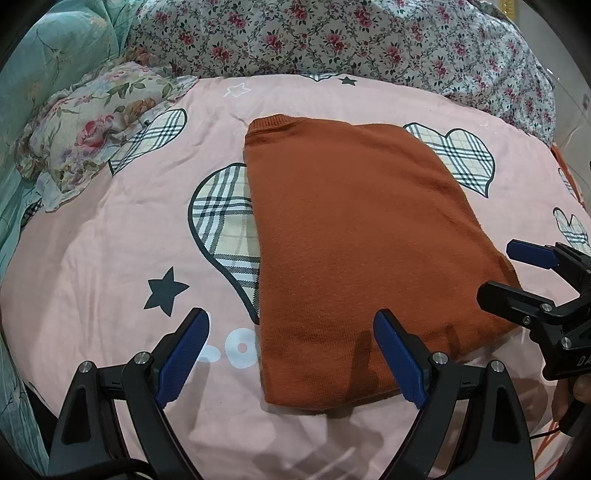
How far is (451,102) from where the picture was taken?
1.305 ft

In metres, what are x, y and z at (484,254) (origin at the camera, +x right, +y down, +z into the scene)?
(0.185, 0.007, 0.159)

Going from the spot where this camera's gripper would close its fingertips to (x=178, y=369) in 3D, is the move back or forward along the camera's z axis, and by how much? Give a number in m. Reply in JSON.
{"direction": "back", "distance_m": 0.056}

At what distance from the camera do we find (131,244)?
8.21 inches

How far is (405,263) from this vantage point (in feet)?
0.49

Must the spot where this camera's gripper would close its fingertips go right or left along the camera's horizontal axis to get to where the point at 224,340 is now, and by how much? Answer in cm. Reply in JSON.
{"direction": "left", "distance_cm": 5.0}

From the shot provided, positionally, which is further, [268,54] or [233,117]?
[268,54]

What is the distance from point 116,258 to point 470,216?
0.38 m

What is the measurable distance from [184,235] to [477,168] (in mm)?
461

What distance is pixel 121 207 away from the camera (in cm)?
24.4

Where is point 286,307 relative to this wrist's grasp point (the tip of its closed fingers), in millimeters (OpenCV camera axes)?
(-2, 2, 8)

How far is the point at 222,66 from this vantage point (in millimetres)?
426

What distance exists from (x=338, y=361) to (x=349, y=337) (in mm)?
16

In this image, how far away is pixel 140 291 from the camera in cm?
17.9

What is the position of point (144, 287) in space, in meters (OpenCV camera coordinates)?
(-0.139, 0.038, 0.182)

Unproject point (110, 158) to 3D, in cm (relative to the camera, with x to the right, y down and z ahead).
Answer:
(-36.3, -18.0, 32.6)

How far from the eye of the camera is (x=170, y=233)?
21.8 centimetres

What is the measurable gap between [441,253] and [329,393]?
0.452 ft

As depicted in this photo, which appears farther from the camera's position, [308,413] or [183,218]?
[183,218]

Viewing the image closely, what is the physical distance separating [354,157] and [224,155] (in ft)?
0.58

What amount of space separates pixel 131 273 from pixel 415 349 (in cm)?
24.0

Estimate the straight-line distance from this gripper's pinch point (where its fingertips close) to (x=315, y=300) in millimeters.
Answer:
16

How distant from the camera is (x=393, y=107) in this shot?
36.4cm

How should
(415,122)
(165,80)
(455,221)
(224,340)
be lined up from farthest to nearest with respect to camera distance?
(165,80), (415,122), (455,221), (224,340)

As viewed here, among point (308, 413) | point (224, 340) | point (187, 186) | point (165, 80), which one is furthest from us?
point (165, 80)

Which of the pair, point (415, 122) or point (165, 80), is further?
point (165, 80)

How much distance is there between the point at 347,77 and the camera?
409mm
